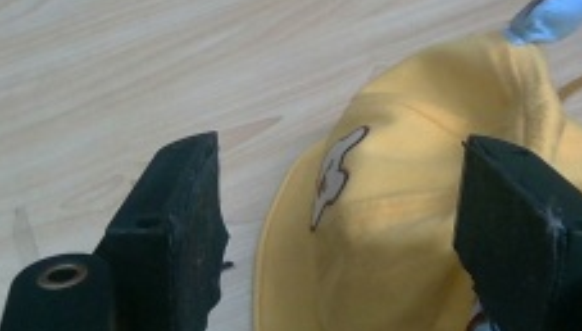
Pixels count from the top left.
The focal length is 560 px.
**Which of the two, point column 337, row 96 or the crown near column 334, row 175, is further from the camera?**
Point column 337, row 96

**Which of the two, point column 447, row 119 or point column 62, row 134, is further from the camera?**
Point column 62, row 134

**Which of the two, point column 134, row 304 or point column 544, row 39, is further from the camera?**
Point column 544, row 39

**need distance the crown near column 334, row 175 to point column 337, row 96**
5.5 inches

